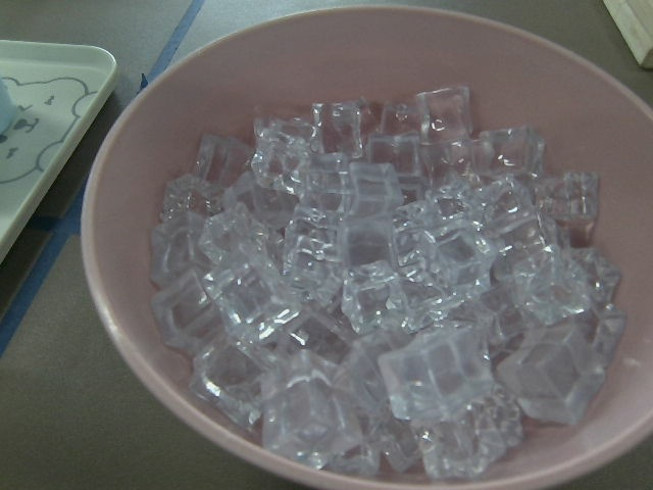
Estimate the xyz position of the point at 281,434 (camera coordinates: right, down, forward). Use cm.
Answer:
(-1.2, 5.0, 12.8)

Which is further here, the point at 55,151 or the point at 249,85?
the point at 55,151

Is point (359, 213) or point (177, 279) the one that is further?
point (359, 213)

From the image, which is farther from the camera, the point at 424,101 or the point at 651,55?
the point at 651,55

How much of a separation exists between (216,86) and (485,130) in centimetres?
12.8

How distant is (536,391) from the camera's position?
150mm

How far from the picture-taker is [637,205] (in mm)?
177

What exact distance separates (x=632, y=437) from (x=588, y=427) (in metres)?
0.029

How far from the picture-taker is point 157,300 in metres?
0.159

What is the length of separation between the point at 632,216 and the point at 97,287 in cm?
18.5

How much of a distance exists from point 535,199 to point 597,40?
261 millimetres

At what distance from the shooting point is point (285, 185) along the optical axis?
0.193 metres

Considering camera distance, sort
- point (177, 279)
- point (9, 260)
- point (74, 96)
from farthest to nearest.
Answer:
1. point (74, 96)
2. point (9, 260)
3. point (177, 279)

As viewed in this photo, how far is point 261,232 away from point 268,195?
1.8cm

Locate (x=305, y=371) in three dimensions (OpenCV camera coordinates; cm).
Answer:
(-0.6, 3.6, 14.0)

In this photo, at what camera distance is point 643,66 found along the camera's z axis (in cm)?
35.3

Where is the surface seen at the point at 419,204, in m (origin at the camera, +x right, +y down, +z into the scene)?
(0.038, -0.017, 0.193)

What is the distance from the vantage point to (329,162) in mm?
202

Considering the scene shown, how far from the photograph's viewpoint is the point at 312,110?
0.743 ft

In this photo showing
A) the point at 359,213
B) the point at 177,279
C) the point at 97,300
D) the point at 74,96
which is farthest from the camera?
the point at 74,96

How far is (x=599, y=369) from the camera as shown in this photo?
0.151 metres

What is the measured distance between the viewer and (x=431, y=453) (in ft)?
0.447

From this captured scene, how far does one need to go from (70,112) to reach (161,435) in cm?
23.2
